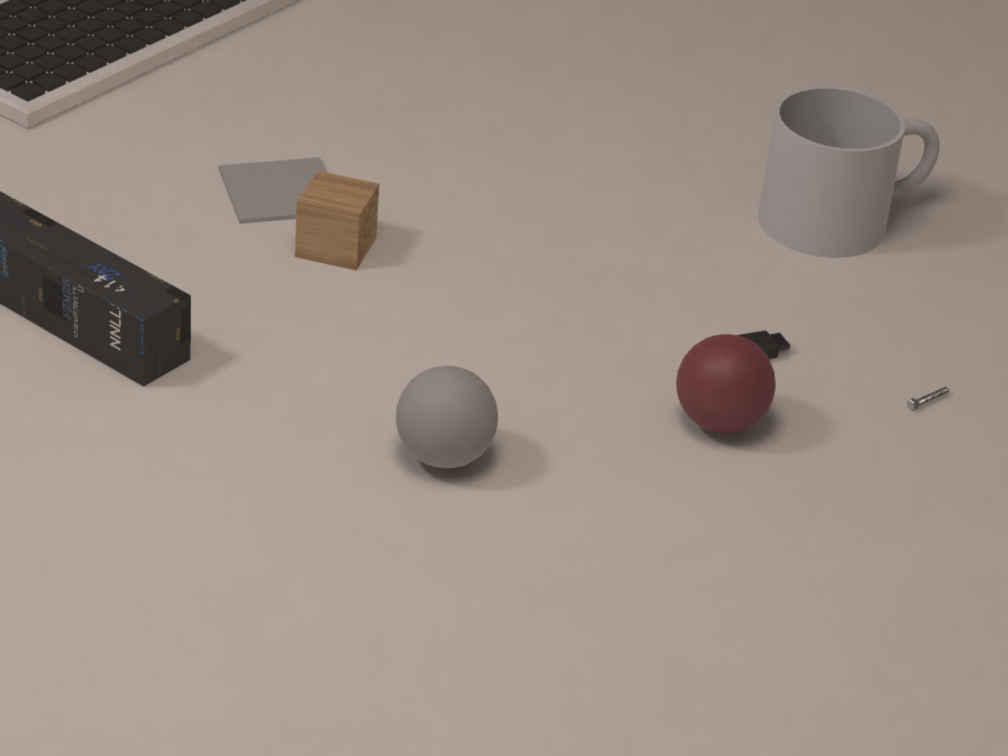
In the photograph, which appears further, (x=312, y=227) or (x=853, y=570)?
(x=312, y=227)

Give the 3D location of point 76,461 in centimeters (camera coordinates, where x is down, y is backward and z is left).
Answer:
(4.6, -140.5, 23.5)

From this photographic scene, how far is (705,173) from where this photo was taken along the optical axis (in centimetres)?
171.3

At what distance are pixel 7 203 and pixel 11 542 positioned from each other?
0.268m

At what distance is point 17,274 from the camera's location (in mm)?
1498

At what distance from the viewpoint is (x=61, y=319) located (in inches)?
58.60

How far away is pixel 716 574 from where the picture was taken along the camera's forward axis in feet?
4.485

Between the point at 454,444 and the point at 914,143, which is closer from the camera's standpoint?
the point at 454,444

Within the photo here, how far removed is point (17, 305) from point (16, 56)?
0.289m

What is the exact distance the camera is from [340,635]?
51.32 inches

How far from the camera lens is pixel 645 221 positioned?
5.435 ft

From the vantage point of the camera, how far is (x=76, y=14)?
1.793 metres

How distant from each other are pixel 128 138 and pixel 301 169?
121 mm

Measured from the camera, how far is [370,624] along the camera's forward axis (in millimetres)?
1312

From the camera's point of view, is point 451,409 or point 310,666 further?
point 451,409

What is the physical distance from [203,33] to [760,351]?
54.6 cm

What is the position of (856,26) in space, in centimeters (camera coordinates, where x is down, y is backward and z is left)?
(-26.3, -190.9, -26.3)
